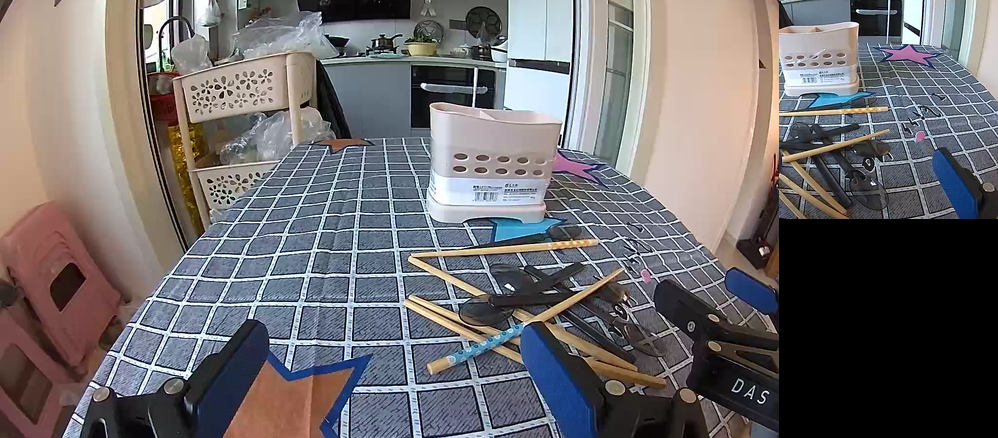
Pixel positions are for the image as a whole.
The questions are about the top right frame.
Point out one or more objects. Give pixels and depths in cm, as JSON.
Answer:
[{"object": "holder", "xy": [819, 58], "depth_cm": 28.5}, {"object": "chopsticks", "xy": [811, 197], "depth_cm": 15.7}, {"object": "spoons", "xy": [868, 188], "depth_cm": 18.3}]

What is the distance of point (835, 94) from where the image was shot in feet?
1.098

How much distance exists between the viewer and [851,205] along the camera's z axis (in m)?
0.162

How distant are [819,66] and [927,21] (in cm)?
50.7

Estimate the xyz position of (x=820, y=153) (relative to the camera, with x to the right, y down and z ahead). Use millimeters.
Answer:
(-86, 58, 215)

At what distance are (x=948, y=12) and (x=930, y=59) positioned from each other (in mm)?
317

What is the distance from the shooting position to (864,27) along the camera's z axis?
187.5 centimetres

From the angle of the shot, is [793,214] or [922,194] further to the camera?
[922,194]

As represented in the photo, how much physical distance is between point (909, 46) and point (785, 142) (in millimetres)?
567

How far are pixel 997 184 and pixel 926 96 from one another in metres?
0.219

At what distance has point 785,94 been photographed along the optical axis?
32.3 cm

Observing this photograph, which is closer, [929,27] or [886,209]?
[886,209]

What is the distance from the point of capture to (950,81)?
1.402 feet

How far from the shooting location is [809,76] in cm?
30.2

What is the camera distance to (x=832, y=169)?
0.199 m

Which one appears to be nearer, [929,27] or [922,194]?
[922,194]

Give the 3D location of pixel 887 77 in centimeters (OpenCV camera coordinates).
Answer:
(-0.1, -7.3, 41.0)

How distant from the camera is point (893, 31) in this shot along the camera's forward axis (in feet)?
6.409
